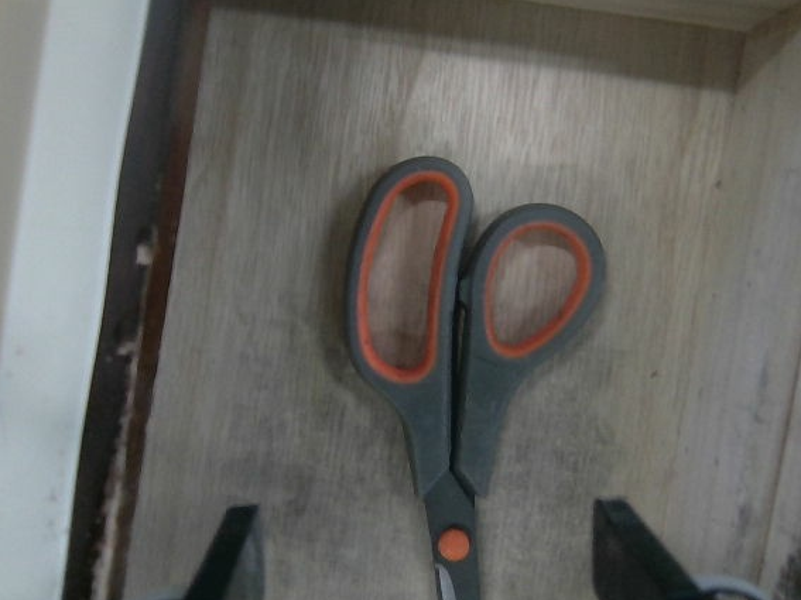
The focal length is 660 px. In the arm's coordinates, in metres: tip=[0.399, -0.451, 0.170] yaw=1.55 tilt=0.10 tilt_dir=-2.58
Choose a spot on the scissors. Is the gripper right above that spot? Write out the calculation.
Scissors: pixel (449, 397)
Where the gripper would land: (423, 475)
Gap right in the picture ≈ 0.008 m
Gap up in the picture ≈ 0.025 m
Picture right, in the arm's axes = (cos(yaw), sin(yaw)) = (cos(1.55), sin(1.55)) = (0.021, 1.000)
Picture up, in the arm's axes = (-sin(yaw), cos(yaw)) = (-1.000, 0.021)
Move = gap right × picture right + gap up × picture up = 0.008 × (0.021, 1.000) + 0.025 × (-1.000, 0.021) = (-0.025, 0.009) m
Target = tip + move = (0.399, -0.451) + (-0.025, 0.009) = (0.374, -0.442) m
Length of the move = √((-0.025)² + 0.009²) = 0.027 m
Lined up (within 0.02 m)? 0.027 ≥ 0.02, so no
